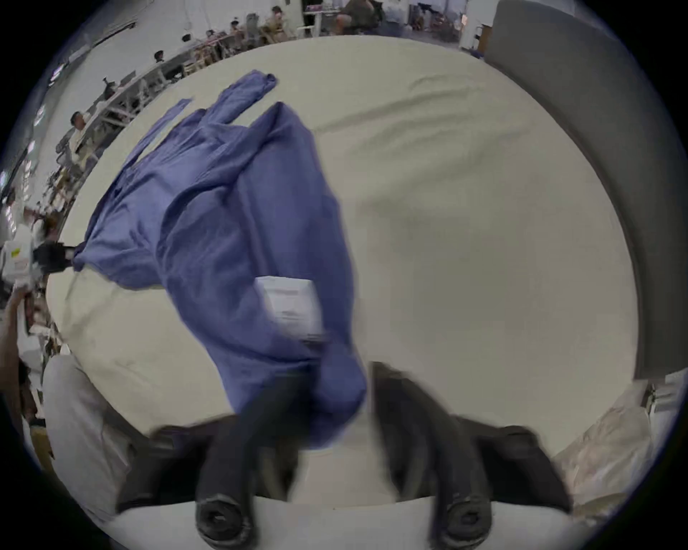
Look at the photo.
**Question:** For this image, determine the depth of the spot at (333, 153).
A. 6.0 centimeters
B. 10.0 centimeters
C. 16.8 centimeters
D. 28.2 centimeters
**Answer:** C. 16.8 centimeters

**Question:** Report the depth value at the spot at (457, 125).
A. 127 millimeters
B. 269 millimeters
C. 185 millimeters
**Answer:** C. 185 millimeters

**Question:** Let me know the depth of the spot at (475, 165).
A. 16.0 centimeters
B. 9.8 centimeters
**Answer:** A. 16.0 centimeters

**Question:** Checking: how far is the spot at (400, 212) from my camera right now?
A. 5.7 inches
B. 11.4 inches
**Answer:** A. 5.7 inches

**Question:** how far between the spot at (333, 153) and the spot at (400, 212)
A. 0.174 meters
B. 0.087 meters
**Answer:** B. 0.087 meters

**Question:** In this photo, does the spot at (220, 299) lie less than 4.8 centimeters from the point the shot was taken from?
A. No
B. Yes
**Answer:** A. No

